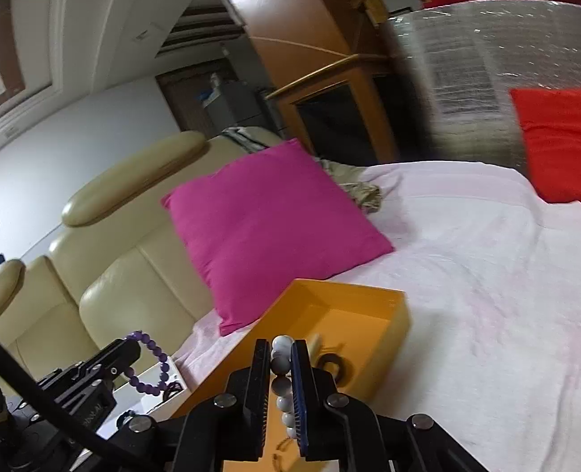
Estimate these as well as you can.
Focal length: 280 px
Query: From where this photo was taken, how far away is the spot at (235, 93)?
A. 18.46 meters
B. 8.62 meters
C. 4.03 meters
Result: C
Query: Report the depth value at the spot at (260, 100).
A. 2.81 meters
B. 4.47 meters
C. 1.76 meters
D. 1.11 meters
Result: B
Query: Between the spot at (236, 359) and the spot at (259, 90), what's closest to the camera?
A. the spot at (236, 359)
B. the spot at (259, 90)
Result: A
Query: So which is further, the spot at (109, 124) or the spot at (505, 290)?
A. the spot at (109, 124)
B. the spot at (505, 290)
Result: A
